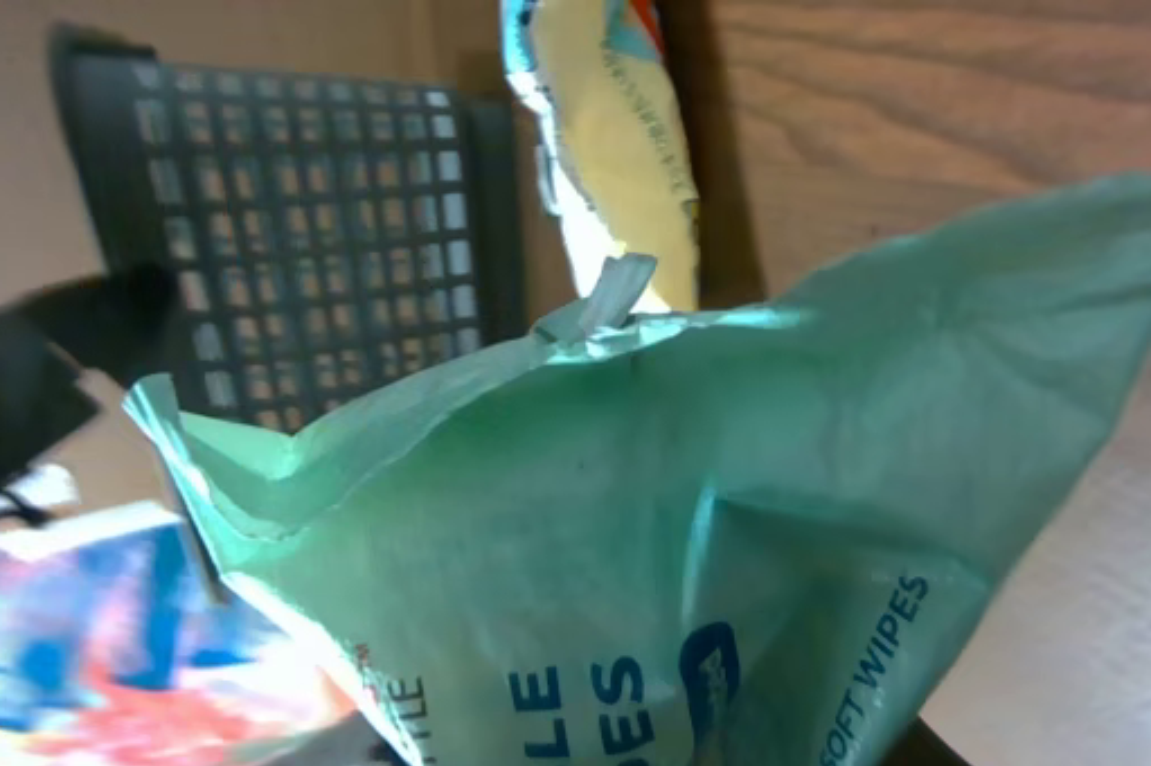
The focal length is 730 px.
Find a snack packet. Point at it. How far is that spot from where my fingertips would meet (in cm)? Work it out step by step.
Where the fingertips would meet: at (647, 670), depth ≈ 9.5 cm
Snack packet: at (589, 77), depth ≈ 28.6 cm
Ahead = object depth − fingertip depth = 28.6 − 9.5 = 19.1 cm
Right of the fingertips ≈ -2.3 cm
Down from the fingertips ≈ -16.2 cm
Straight-line distance = √(ahead² + right² + down²) = √(19.1² + (-2.3)² + (-16.2)²) = 25.2 cm
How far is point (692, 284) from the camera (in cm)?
28.9
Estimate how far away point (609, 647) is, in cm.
6.3
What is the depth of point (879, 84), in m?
0.207
